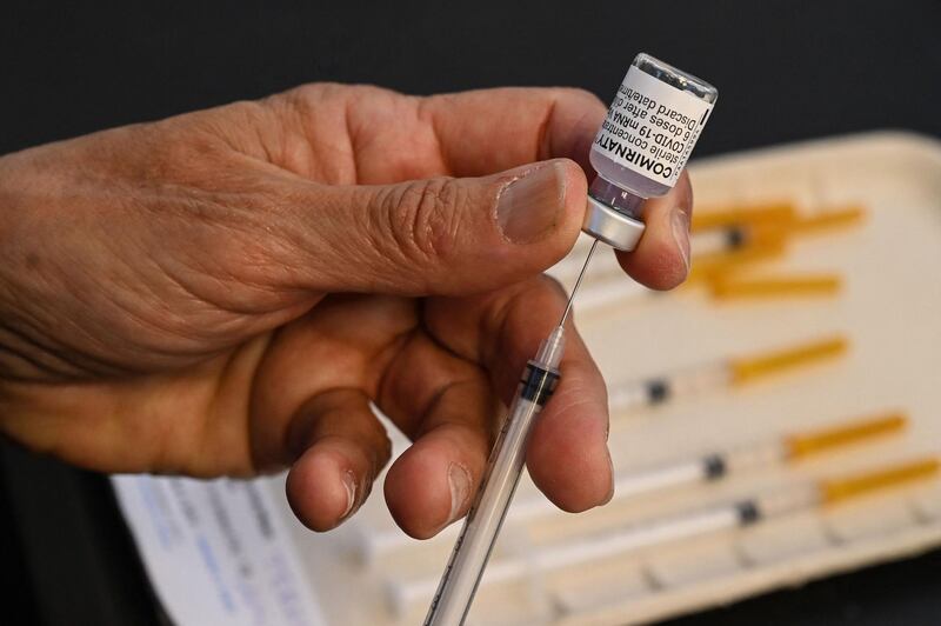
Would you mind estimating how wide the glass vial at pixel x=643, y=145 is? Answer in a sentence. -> The estimated width of the glass vial at pixel x=643, y=145 is 1.7 cm.
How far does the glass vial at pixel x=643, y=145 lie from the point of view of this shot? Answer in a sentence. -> From the viewpoint of this photo, the glass vial at pixel x=643, y=145 is 32.4 cm away.
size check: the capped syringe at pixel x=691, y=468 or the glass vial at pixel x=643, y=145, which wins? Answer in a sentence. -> The larger object between the capped syringe at pixel x=691, y=468 and the glass vial at pixel x=643, y=145 turns out to be the capped syringe.
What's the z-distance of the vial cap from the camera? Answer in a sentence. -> The distance between the lens and the vial cap is 33.9 cm.
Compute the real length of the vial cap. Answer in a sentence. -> Measured along its longest side, the vial cap is about 1.2 cm.
